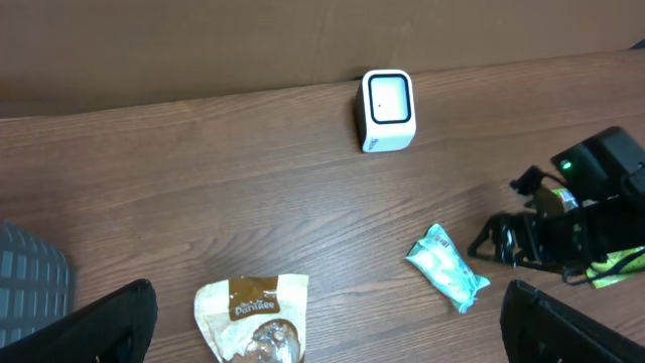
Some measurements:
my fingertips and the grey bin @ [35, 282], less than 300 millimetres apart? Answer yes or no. No.
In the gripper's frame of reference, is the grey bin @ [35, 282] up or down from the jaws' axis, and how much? 184 millimetres down.
